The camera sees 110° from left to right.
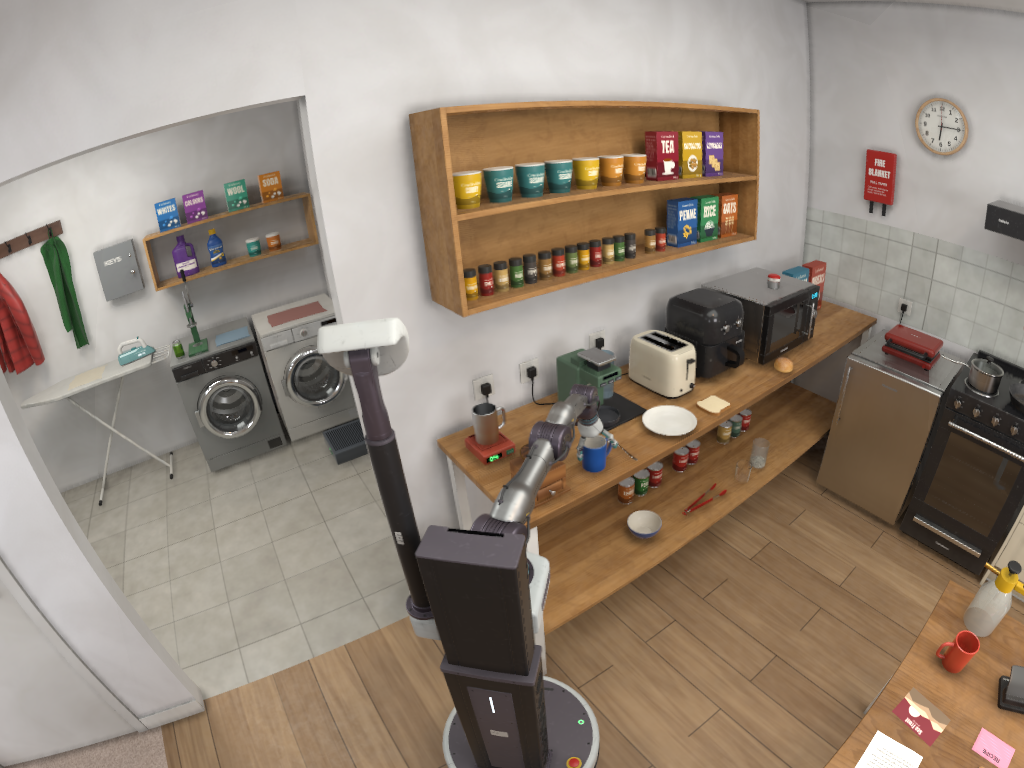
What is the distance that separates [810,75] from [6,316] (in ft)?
17.498

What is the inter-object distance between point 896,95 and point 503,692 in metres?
3.164

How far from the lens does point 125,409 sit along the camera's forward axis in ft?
10.726

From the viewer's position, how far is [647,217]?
81.25 inches

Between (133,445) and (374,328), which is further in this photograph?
(133,445)

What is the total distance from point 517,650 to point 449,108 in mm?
1302

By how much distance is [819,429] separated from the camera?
2704mm

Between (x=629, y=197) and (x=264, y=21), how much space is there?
57.30 inches

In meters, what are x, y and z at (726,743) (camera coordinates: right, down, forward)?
(0.786, 1.317, 1.524)

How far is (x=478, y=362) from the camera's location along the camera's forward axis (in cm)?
188.1

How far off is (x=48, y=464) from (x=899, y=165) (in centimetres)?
602.0

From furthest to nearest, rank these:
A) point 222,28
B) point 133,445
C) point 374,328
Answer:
1. point 133,445
2. point 222,28
3. point 374,328

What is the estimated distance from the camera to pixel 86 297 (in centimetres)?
285.1

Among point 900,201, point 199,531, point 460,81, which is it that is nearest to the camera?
point 460,81

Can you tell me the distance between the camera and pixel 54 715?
51.16 inches

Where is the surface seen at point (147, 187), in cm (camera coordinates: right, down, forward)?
(-248.6, -134.0, 285.6)

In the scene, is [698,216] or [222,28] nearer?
[222,28]

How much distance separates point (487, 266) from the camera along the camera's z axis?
1.589 metres

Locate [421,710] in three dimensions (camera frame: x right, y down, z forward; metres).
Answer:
(-0.354, 1.278, 1.789)

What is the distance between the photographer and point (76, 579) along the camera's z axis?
1.275 m

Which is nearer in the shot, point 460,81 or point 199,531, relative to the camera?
point 460,81

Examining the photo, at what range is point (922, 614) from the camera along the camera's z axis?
179.1cm

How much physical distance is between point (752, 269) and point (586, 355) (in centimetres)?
128.4
